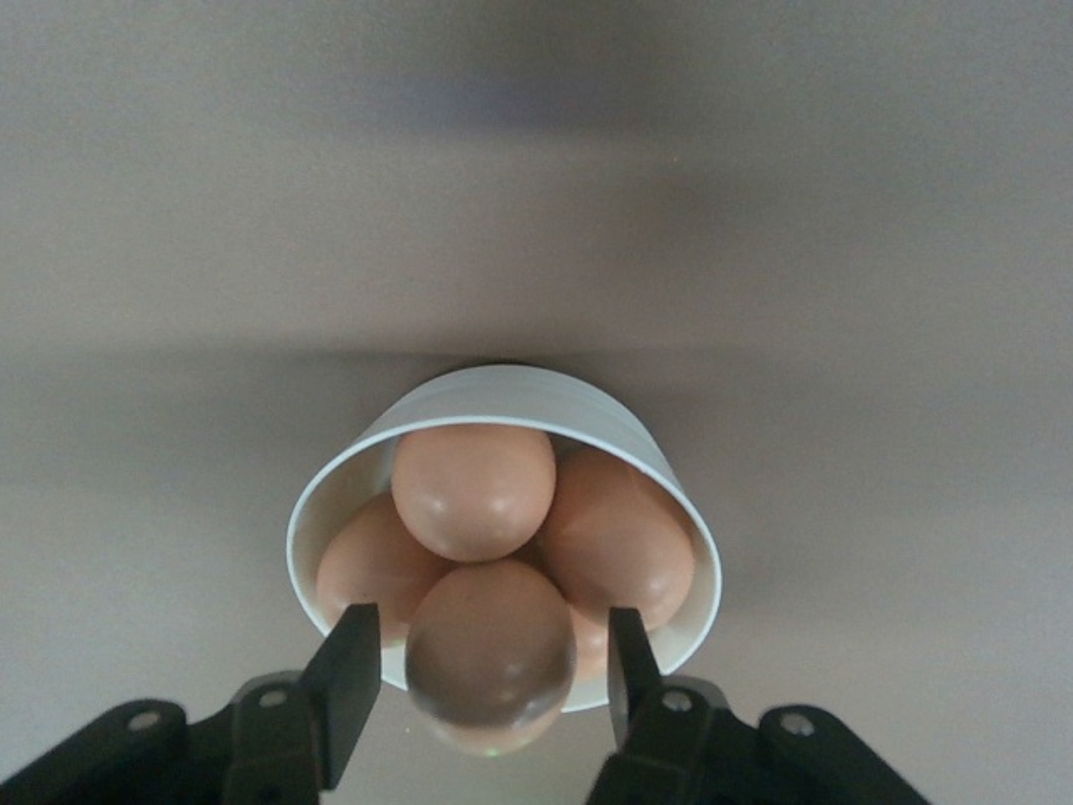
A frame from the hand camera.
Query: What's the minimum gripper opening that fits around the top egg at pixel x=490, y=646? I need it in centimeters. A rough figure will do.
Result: ~4 centimeters
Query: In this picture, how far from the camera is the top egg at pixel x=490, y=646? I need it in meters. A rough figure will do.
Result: ~0.15 meters
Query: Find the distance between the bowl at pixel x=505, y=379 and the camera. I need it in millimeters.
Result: ~171 millimeters
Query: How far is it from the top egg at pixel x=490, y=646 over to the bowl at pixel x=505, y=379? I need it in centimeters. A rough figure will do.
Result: ~7 centimeters
